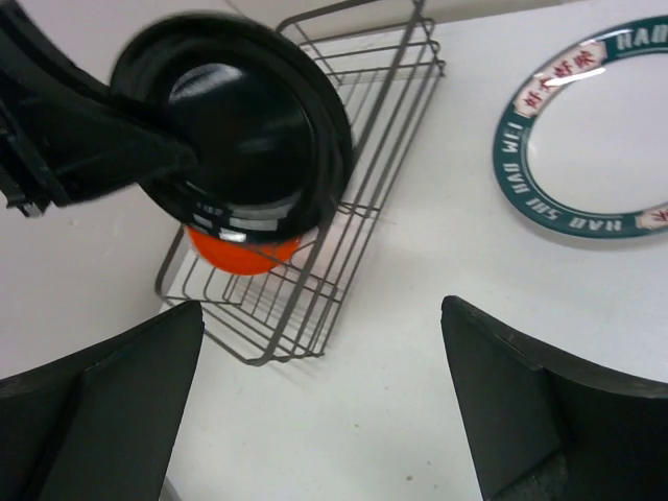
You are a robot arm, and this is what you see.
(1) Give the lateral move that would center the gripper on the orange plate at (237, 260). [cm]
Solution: 11.1 cm to the left
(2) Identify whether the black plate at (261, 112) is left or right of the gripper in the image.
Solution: left
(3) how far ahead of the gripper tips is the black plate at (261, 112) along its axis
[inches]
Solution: 5.7 in
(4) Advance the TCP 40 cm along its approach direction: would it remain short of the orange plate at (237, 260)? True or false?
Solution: false
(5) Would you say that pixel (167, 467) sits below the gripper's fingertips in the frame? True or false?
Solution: true
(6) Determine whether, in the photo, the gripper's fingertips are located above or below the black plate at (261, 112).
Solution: below
